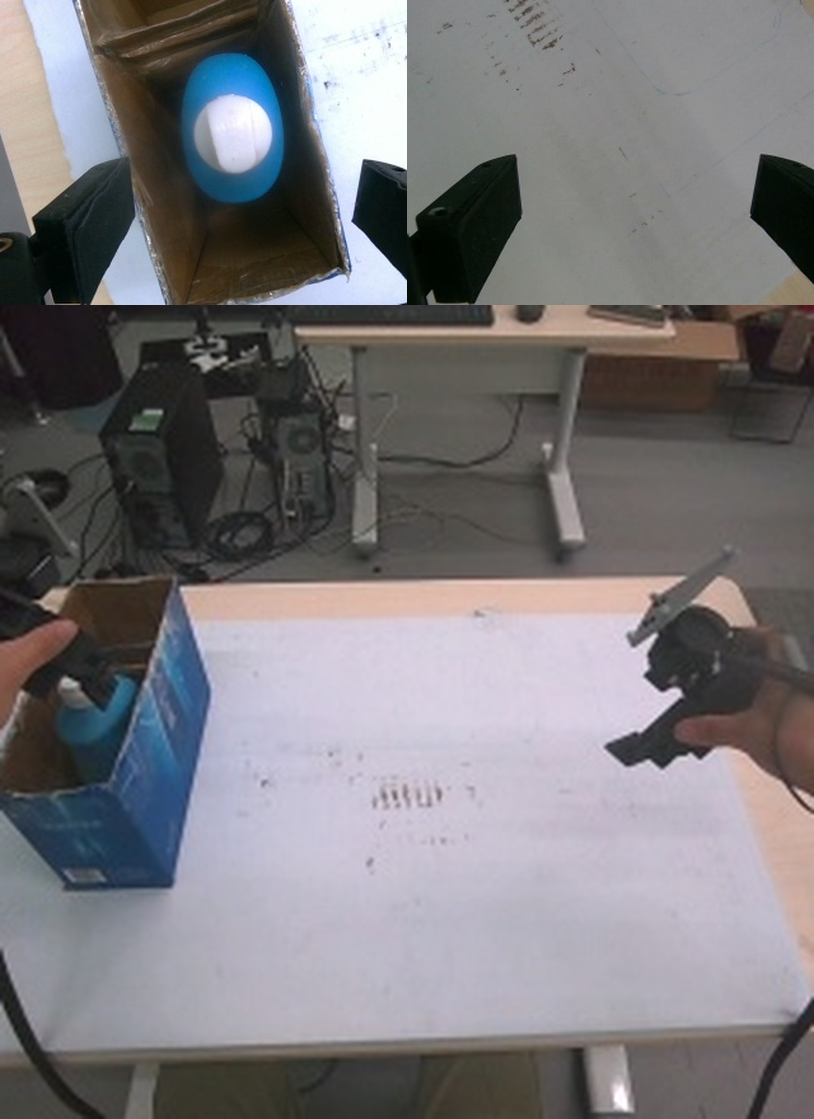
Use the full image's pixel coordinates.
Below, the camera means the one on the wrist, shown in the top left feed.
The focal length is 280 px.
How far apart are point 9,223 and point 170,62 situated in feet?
3.732

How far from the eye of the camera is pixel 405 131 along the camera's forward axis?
289 mm

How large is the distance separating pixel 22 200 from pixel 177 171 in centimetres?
24.6

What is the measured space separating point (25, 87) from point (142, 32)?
27.2 cm

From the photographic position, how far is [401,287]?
0.294m

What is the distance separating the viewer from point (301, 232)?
0.209 metres

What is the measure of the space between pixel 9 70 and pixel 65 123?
105 millimetres

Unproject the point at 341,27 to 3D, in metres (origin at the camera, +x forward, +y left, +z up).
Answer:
(0.292, -0.150, 0.137)

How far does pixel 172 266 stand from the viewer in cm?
16.3

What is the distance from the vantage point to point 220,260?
8.24 inches

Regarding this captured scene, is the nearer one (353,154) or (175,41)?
(175,41)

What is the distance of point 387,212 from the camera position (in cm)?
7.8

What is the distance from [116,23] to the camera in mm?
178

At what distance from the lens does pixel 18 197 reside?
1041mm

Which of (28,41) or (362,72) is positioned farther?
(28,41)

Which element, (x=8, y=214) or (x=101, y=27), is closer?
(x=101, y=27)

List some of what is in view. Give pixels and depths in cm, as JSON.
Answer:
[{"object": "blue bottle", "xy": [233, 136], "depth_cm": 10.7}]

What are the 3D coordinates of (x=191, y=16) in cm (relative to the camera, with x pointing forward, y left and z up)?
(14.7, 0.6, 7.3)
